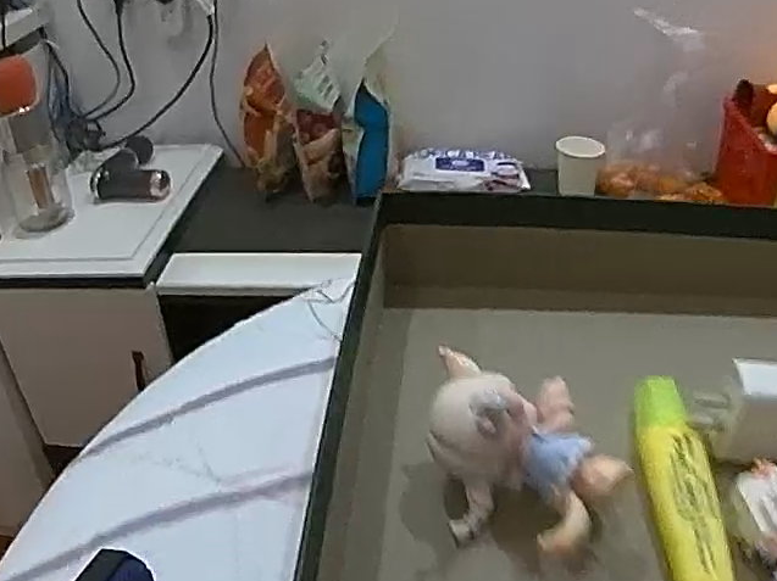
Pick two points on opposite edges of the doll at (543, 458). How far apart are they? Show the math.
Physical size ≈ 7.2 cm
Edge pixels: (427, 441), (630, 471)
Apparent size = sqrt((630 - 427)^2 + (471 - 441)^2) = 205 px
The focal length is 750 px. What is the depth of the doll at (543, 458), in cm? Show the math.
Distance from the camera = focal length * physical size / apparent size = 750 * 7.2 / 205 = 26.3 cm
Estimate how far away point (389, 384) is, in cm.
33.7
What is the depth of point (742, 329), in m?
0.374
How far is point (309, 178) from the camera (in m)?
1.119
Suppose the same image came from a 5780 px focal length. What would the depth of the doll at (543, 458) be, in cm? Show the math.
Distance from the camera = focal length * physical size / apparent size = 5780 * 7.2 / 205 = 203.0 cm
